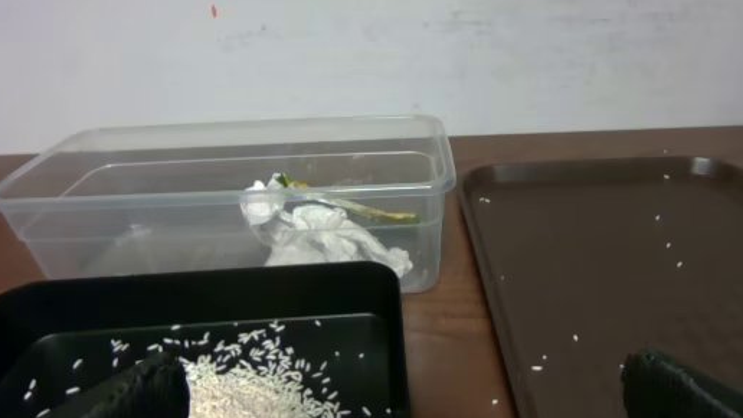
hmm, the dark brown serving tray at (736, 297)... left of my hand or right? Right.
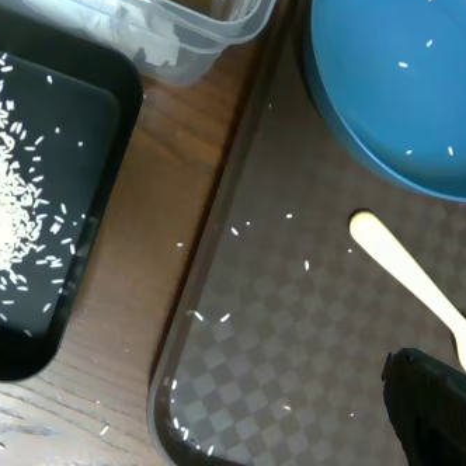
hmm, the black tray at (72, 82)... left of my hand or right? Left.
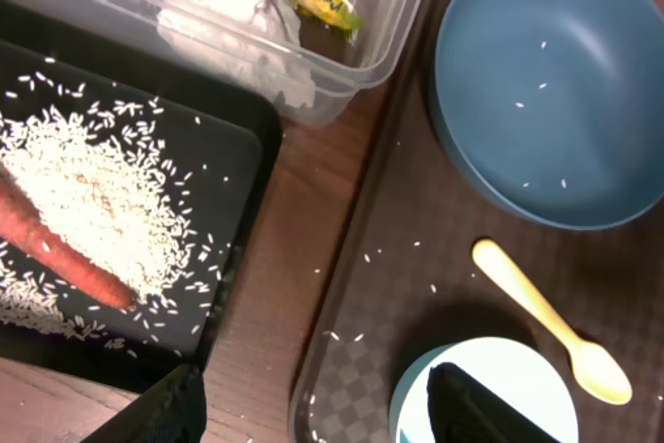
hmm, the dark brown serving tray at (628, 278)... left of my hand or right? Right.
